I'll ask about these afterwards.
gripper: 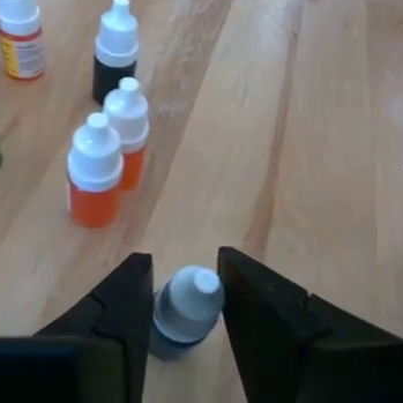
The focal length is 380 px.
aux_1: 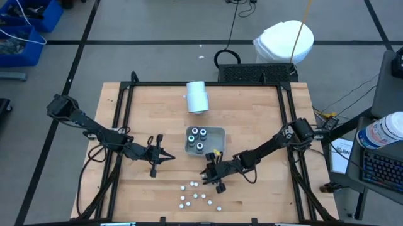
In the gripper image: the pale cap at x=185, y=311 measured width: 0.017 m
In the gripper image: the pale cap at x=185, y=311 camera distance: 0.093 m
